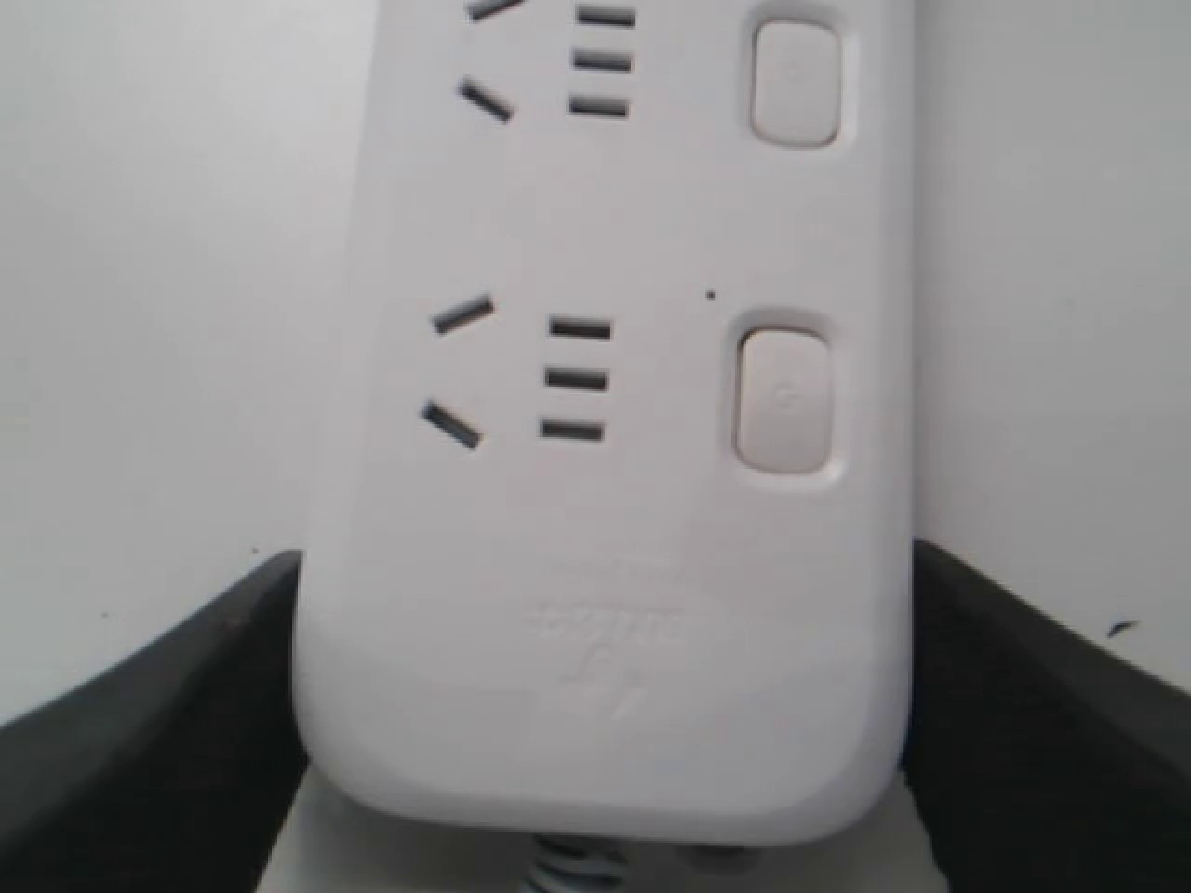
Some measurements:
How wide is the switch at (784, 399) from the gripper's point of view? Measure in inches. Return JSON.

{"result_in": 0.4}

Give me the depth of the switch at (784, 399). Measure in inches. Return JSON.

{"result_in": 4.3}

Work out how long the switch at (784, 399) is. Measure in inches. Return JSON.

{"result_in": 0.7}

